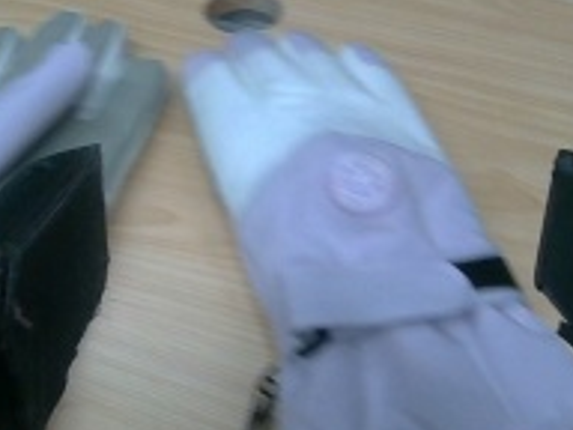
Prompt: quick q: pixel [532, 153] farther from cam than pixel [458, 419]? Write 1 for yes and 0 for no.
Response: 1

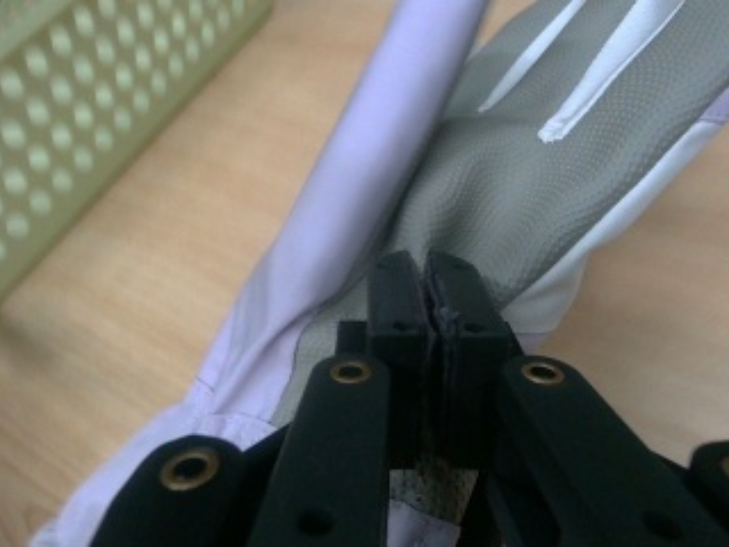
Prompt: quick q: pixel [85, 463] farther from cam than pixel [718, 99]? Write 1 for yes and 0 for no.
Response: 1

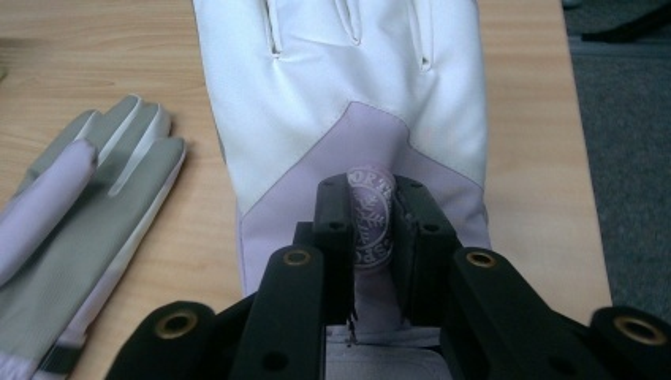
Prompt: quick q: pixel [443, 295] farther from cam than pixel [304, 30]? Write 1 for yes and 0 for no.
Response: 0

